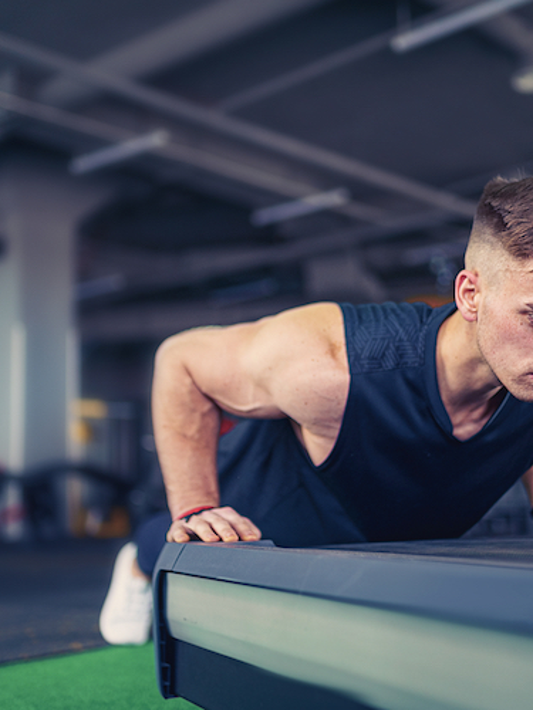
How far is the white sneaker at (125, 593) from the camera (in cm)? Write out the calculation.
Edges: (128, 542), (126, 645)
Physical span across the view ≈ 21.7 cm
Apparent span = √((128 - 126)² + (645 - 542)²) = 103 px
Focal length ≈ 770 px
Distance from the camera = focal length × physical span / apparent span = 770 × 21.7 / 103 = 162.2 cm
